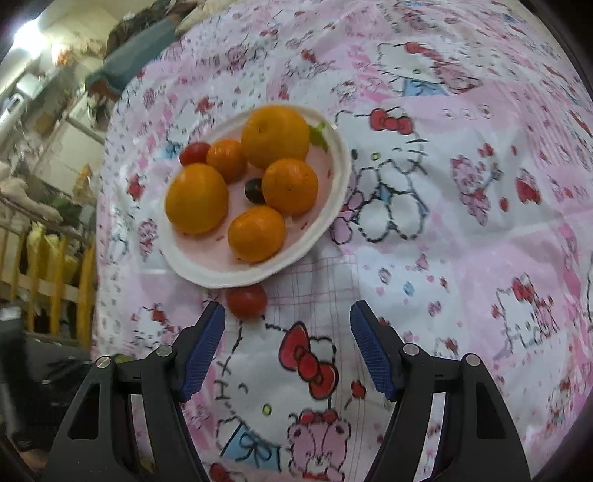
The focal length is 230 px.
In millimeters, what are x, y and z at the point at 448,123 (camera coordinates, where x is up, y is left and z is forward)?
(107, -140, 140)

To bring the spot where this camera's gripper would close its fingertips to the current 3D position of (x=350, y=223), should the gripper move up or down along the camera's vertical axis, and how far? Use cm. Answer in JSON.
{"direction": "up", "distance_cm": 5.3}

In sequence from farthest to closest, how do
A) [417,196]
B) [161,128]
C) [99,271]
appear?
1. [99,271]
2. [161,128]
3. [417,196]

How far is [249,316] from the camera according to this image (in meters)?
0.16

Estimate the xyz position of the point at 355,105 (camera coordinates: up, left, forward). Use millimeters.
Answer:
(139, -67, 187)

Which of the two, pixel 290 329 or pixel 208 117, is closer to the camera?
pixel 290 329

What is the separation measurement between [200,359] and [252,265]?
9.6 cm

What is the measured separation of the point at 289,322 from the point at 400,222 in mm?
106

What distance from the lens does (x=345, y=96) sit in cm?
19.6

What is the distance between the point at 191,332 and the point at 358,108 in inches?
8.85

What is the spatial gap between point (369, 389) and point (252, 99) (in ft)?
1.04

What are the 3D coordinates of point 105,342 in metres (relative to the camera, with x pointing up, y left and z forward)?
(-0.126, 0.241, 0.211)

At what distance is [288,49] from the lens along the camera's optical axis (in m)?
0.26

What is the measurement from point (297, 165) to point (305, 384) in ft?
0.52

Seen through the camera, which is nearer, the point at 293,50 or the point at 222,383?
the point at 222,383

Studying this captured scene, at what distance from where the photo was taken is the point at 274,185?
163 mm

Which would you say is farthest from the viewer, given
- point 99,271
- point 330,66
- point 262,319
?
point 99,271

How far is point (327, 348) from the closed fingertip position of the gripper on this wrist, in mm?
43

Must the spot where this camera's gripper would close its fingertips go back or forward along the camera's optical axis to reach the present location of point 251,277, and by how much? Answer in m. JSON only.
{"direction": "forward", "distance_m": 0.024}

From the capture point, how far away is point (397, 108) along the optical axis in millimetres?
167

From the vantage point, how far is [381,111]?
0.569 feet

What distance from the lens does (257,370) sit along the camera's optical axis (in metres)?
0.15

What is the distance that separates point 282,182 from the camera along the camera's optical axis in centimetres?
16.0

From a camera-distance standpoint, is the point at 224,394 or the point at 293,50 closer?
the point at 224,394

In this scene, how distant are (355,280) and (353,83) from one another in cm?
21.2

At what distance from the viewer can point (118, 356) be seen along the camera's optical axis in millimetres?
197

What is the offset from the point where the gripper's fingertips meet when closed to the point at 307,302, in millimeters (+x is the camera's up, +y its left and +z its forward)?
(-3, -13, 29)
